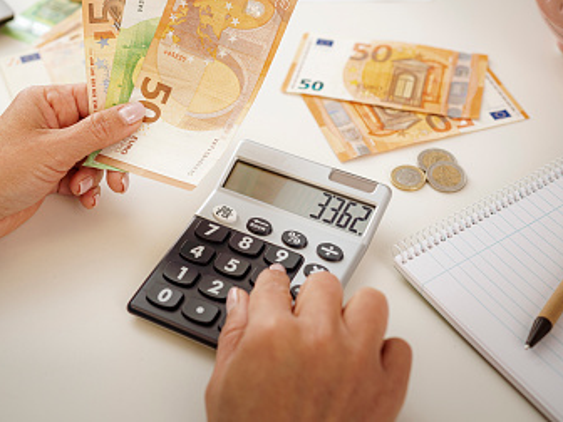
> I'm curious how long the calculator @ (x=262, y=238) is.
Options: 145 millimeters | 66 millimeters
145 millimeters
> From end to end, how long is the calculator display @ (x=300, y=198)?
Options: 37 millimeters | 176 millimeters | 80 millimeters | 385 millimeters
80 millimeters
